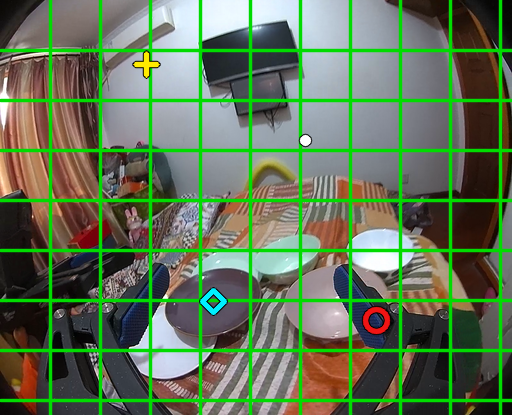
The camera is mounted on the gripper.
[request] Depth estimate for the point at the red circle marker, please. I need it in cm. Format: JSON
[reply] {"estimate_cm": 6.4}
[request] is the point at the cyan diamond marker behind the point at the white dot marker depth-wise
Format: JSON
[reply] {"estimate": false}
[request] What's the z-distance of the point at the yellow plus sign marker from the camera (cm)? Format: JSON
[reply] {"estimate_cm": 128.4}
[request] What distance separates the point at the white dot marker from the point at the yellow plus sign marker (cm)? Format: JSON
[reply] {"estimate_cm": 165.3}
